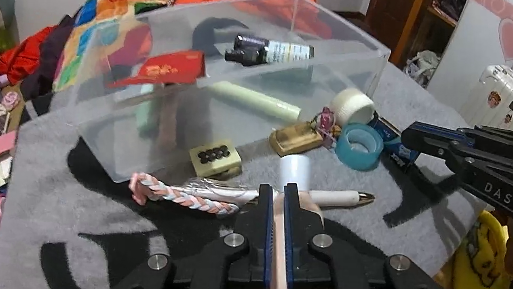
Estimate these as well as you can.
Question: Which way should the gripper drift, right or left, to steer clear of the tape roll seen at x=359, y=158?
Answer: left

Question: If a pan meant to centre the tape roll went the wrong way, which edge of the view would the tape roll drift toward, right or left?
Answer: right

